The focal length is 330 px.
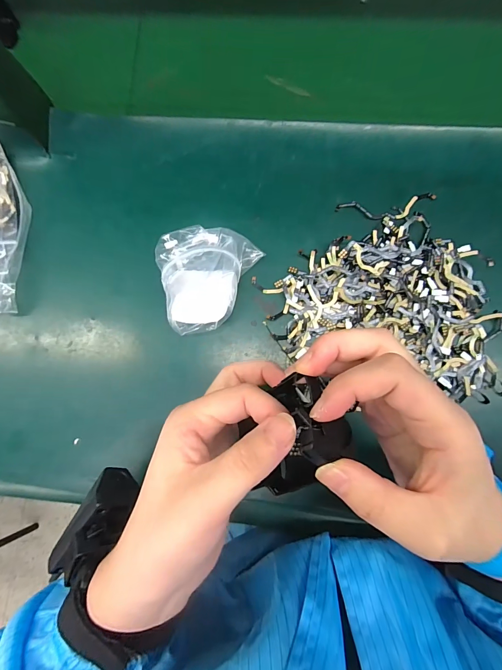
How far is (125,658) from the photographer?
16.2 centimetres

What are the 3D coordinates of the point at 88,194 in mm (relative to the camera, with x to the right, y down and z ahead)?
(-155, -134, 314)

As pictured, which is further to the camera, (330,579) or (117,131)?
(117,131)

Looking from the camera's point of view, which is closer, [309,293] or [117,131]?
[309,293]

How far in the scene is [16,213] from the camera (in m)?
0.31

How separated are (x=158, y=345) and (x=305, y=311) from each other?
134 millimetres

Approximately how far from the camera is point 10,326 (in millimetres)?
303

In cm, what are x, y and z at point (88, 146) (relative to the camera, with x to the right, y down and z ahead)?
(-15.8, -18.3, 32.0)

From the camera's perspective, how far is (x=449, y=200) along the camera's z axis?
0.30 m

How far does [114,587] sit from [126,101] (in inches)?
16.21

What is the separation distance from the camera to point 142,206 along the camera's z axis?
31.5cm

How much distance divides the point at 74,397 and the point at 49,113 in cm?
26.8

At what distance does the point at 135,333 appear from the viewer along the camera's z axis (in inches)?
11.76

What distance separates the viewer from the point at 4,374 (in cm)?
29.8

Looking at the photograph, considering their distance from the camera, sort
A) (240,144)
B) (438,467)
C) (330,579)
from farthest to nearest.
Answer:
1. (240,144)
2. (330,579)
3. (438,467)

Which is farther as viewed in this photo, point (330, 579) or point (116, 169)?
point (116, 169)

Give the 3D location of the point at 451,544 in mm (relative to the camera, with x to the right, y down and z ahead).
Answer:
(89, 93, 146)

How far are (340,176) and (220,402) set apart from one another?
241mm

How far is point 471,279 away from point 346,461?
8.77 inches

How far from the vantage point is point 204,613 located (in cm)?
24.4

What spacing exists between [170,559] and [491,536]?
15.0cm

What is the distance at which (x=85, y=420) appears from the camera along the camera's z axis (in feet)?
0.95

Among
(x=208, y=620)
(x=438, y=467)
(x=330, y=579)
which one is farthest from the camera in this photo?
(x=208, y=620)
